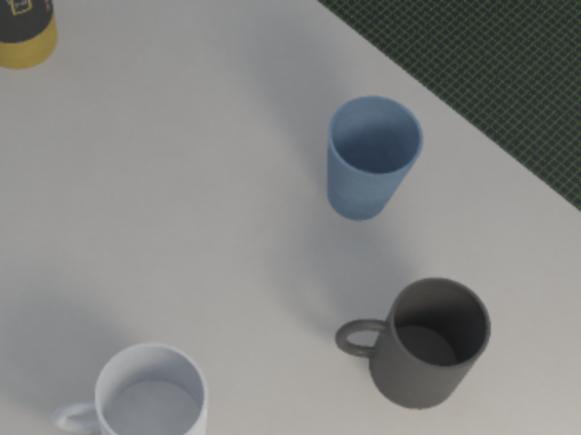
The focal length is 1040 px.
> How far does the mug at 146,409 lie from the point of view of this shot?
About 856 mm from the camera.
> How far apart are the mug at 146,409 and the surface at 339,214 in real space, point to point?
Looks like 257 mm.
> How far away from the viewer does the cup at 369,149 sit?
About 966 mm from the camera.
